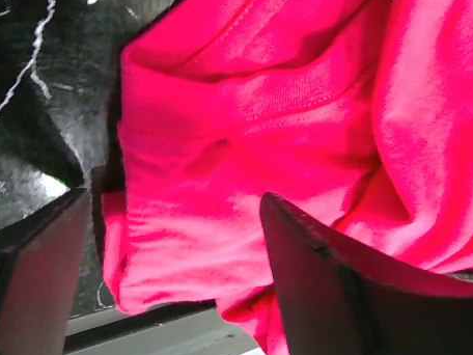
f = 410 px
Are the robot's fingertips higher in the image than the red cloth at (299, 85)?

no

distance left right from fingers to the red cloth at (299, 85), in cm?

4.5cm to the right

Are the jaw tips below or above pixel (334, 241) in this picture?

above

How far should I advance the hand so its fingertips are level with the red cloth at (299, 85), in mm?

31mm

